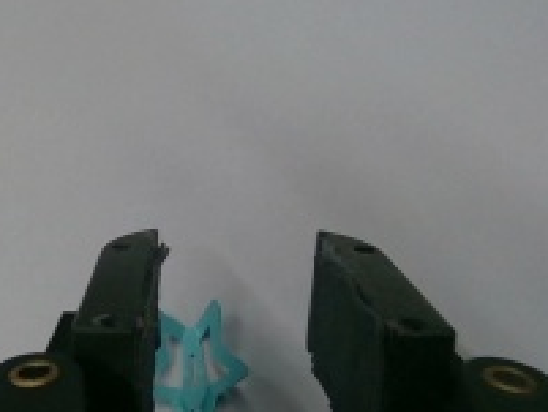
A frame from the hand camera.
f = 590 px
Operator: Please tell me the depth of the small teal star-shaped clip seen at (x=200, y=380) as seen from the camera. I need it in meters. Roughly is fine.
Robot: 0.12 m, roughly.
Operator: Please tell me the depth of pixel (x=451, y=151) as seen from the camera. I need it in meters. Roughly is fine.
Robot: 0.16 m, roughly.
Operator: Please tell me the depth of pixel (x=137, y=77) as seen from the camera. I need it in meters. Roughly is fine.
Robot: 0.17 m, roughly.
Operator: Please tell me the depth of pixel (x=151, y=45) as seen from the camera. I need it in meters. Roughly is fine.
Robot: 0.18 m, roughly.
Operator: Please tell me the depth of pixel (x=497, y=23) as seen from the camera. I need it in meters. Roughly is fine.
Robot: 0.18 m, roughly.
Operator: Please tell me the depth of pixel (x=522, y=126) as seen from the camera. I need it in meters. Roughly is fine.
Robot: 0.16 m, roughly.
